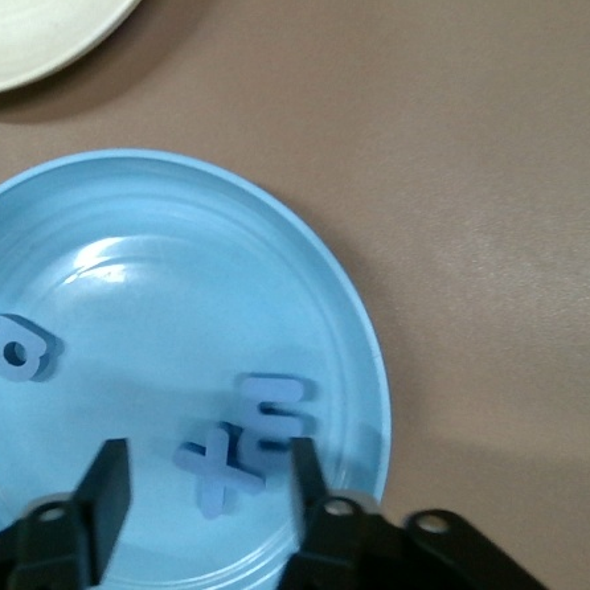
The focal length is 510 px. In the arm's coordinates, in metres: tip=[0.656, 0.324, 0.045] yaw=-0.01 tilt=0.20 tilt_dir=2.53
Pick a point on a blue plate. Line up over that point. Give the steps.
Blue plate: at (173, 282)
Going straight down, the gripper lands at: (232, 422)
Offset right in the picture ≈ -0.024 m
Offset up in the picture ≈ 0.057 m
Picture right, in the arm's axes = (cos(yaw), sin(yaw)) = (cos(-0.01), sin(-0.01)) = (1.000, -0.010)
Picture up, in the arm's axes = (-sin(yaw), cos(yaw)) = (0.010, 1.000)
Move = offset right · picture right + offset up · picture up = -0.024 · (1.000, -0.010) + 0.057 · (0.010, 1.000) = (-0.023, 0.057) m
Goal = tip + move = (0.656, 0.324) + (-0.023, 0.057) = (0.633, 0.381) m
Distance to move = √((-0.023)² + 0.057²) = 0.061 m
Lined up before moving (within 0.02 m)? 0.061 ≥ 0.02, so no
